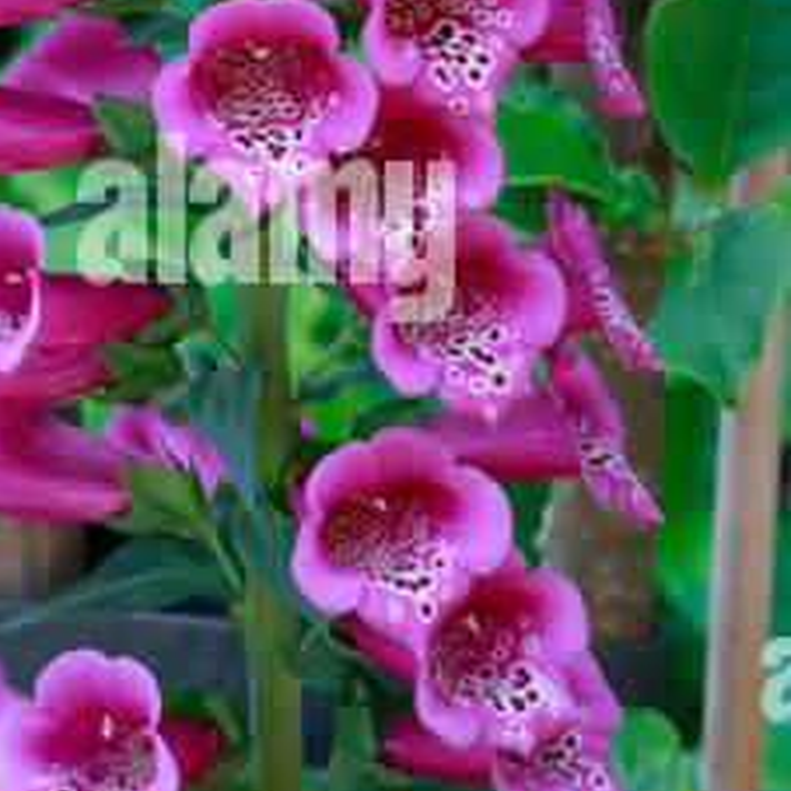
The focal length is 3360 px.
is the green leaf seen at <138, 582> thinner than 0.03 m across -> yes
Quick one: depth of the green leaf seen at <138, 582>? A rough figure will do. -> 75 cm
